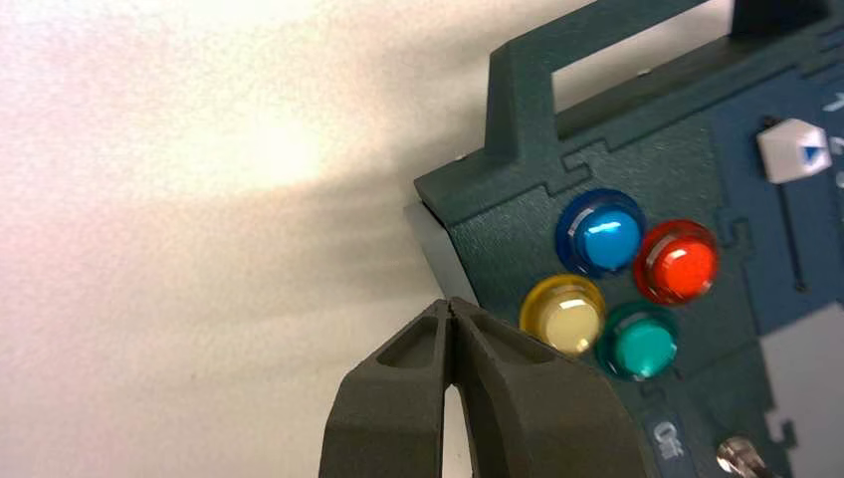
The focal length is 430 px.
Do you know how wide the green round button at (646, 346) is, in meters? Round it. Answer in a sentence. Edge to edge, the green round button at (646, 346) spans 0.02m.
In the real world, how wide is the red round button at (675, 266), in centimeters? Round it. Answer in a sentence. Width-wise, the red round button at (675, 266) comes in at 3cm.
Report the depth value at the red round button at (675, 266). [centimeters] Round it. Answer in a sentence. The estimated depth of the red round button at (675, 266) from the camera is 15cm.
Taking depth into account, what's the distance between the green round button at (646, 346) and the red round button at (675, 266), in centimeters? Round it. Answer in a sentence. The Euclidean distance from the green round button at (646, 346) to the red round button at (675, 266) measures 3cm.
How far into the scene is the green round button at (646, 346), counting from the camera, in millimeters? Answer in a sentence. From the lens, the green round button at (646, 346) is about 159mm away.
